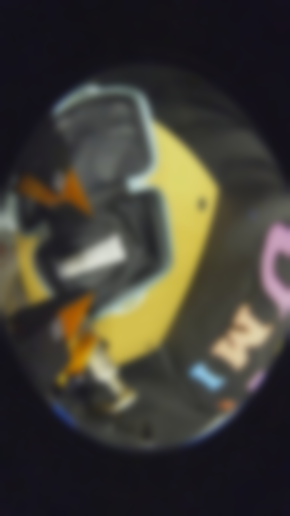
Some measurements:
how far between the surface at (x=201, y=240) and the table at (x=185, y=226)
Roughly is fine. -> 169 millimetres
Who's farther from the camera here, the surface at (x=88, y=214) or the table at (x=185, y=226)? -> the table at (x=185, y=226)
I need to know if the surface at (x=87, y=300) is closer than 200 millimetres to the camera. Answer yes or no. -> yes
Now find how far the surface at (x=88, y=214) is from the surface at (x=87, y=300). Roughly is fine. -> 98 millimetres
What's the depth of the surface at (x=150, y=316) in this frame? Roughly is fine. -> 523 millimetres
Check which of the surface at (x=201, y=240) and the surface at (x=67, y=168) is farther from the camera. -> the surface at (x=201, y=240)
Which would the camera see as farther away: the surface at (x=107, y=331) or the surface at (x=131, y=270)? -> the surface at (x=107, y=331)
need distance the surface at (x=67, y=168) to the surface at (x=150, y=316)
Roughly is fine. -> 571 millimetres
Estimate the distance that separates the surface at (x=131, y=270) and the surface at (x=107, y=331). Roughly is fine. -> 269 millimetres
